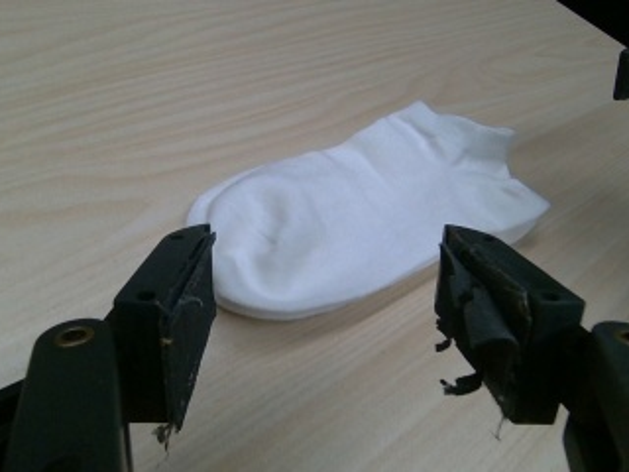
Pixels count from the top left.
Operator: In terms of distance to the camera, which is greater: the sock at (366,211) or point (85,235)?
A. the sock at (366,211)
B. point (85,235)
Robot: A. the sock at (366,211)
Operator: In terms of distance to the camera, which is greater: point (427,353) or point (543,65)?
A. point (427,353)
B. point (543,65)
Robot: B. point (543,65)
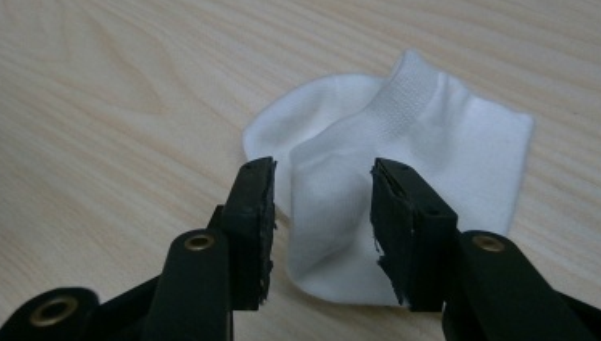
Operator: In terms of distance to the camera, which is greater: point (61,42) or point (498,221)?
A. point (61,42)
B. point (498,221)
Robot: A. point (61,42)
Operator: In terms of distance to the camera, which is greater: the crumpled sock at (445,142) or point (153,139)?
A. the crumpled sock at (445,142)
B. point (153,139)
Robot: B. point (153,139)
